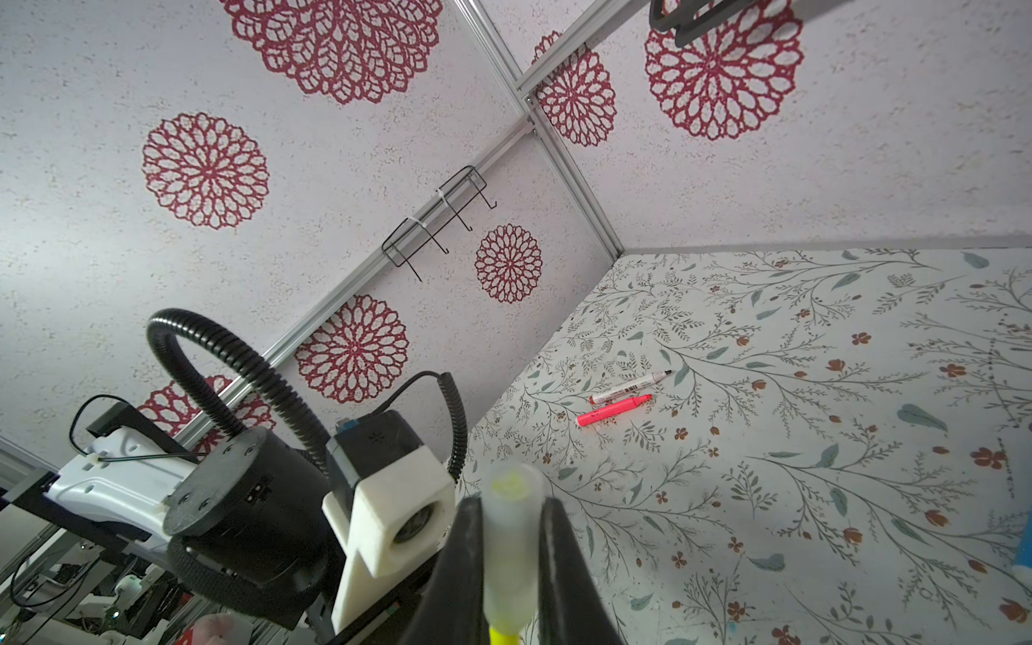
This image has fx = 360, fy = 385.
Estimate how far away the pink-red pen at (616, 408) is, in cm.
53.3
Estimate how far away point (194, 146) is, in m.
0.58
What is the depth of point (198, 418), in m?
0.60
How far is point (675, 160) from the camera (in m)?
0.64
